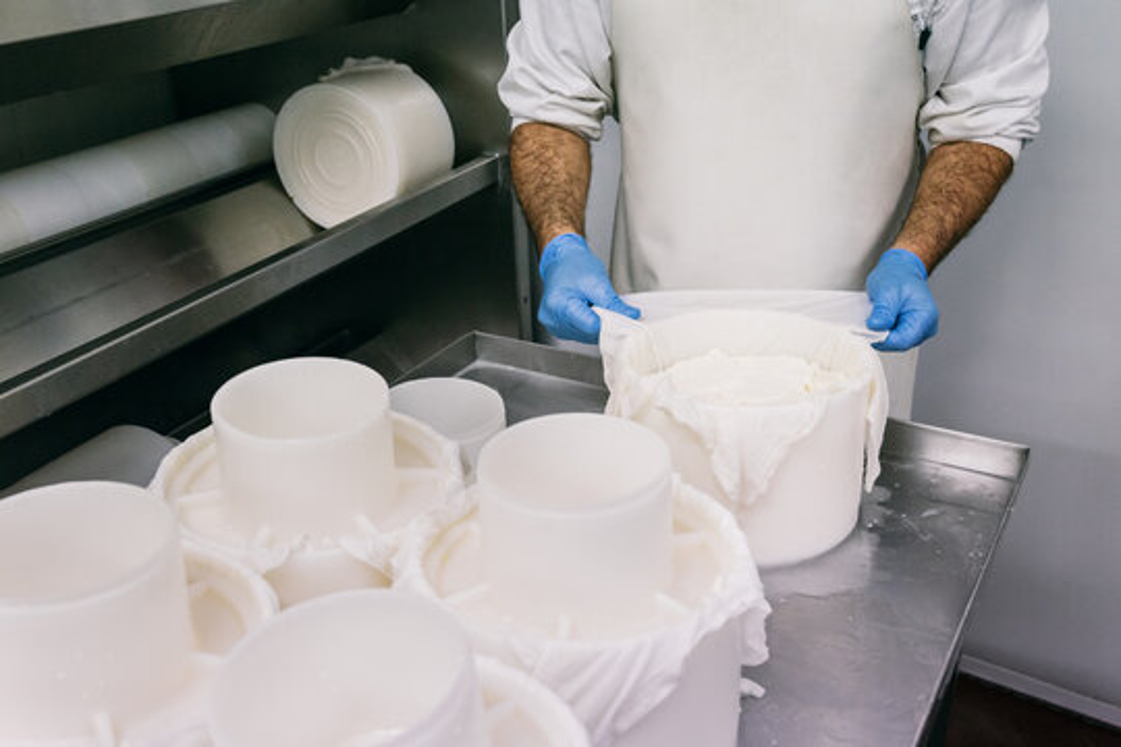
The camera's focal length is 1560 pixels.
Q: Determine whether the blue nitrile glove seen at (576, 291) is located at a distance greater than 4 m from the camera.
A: No.
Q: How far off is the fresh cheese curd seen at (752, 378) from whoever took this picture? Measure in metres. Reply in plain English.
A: The fresh cheese curd seen at (752, 378) sits 1.781 m from the camera.
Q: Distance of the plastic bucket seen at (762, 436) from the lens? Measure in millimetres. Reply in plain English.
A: The plastic bucket seen at (762, 436) lies at roughly 1683 mm from the camera.
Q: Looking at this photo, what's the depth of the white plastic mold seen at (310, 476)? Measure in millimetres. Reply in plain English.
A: In camera coordinates, the white plastic mold seen at (310, 476) has a depth of 1541 mm.
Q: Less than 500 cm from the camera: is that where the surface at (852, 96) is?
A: Yes.
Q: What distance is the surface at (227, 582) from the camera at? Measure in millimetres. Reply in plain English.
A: The distance from the camera to the surface at (227, 582) is 1492 mm.
